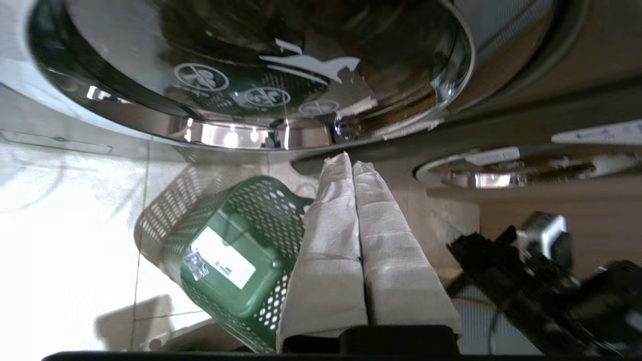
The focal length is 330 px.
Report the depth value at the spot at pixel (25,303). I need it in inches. Depth: 26.0 in.
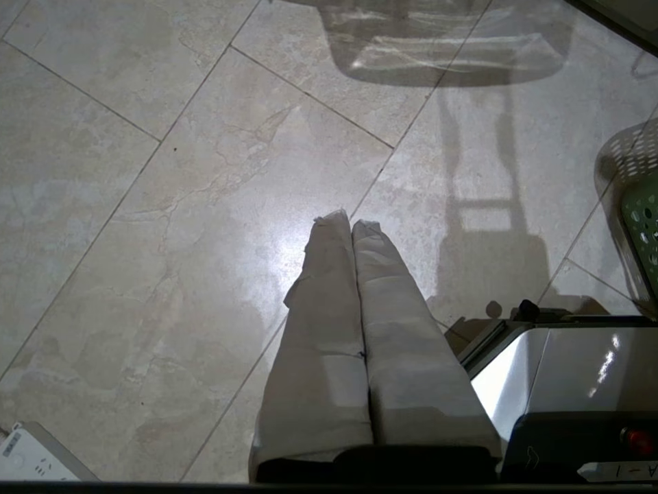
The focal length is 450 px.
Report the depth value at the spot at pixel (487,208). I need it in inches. Depth: 30.2 in.
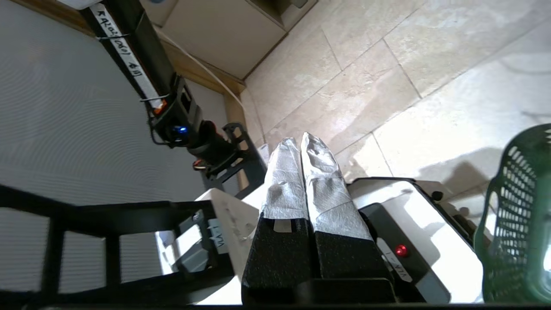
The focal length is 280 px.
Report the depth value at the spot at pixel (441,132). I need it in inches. Depth: 34.7 in.
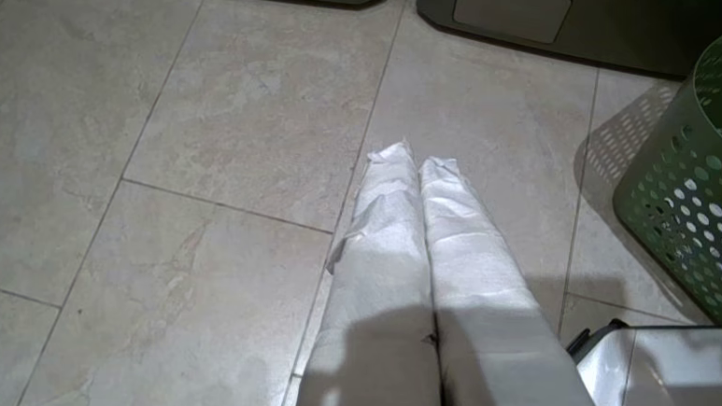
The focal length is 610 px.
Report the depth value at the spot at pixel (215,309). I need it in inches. Depth: 33.5 in.
